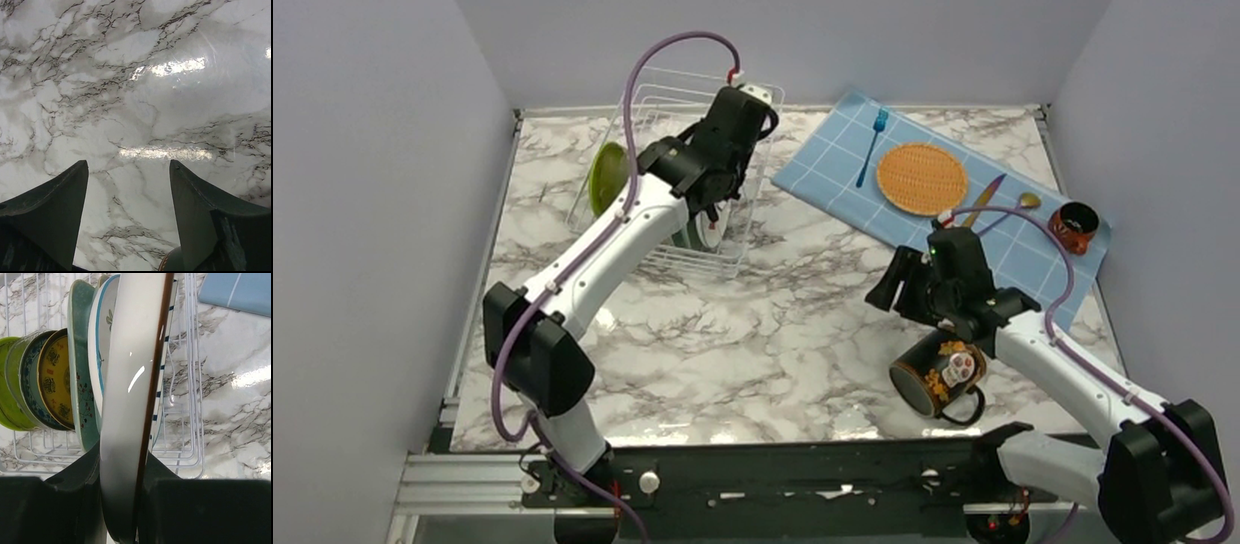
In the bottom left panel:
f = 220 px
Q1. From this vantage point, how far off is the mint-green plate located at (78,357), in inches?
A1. The depth is 9.6 inches.

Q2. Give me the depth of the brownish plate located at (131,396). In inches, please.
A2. It's 2.9 inches away.

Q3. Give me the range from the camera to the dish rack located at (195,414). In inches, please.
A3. That's 14.2 inches.

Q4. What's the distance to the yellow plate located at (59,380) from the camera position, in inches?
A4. Close to 12.2 inches.

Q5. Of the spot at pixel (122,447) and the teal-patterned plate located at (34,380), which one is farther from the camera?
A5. The more distant is the teal-patterned plate located at (34,380).

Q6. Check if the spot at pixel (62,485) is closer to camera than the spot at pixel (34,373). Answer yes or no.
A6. Yes

